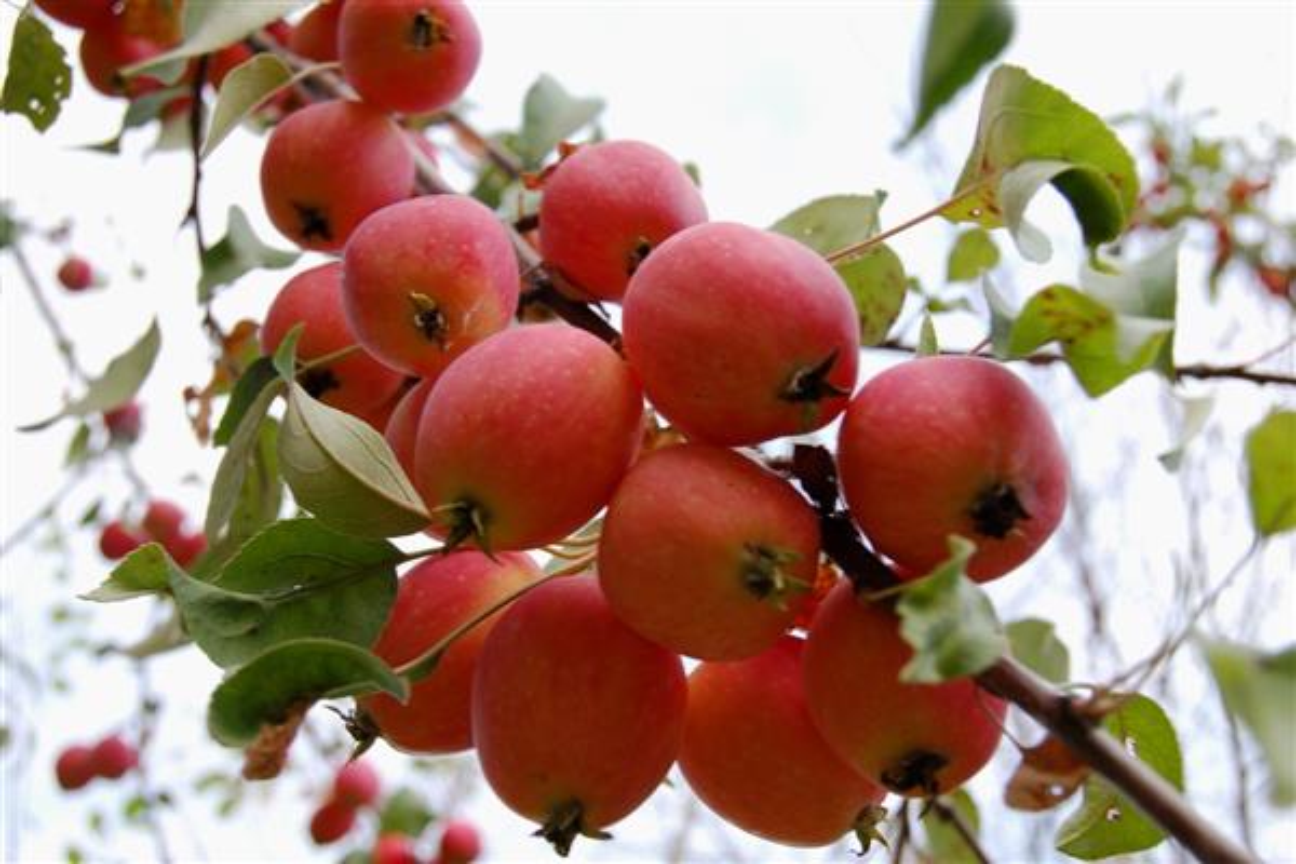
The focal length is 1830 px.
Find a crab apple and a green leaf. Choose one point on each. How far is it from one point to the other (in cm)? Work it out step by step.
Crab apple: at (575, 711), depth ~ 28.8 cm
Green leaf: at (290, 592), depth ~ 30.1 cm
Offset in the image plane ~ 5.0 cm
Depth offset = 30.1 - 28.8 = 1.3 cm
Straight-line distance = sqrt(offset in the image plane**2 + depth offset**2) = sqrt(5.0**2 + 1.3**2) = 5.2 cm
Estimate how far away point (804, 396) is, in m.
0.28
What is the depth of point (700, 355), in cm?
28.3
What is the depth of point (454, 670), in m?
0.31
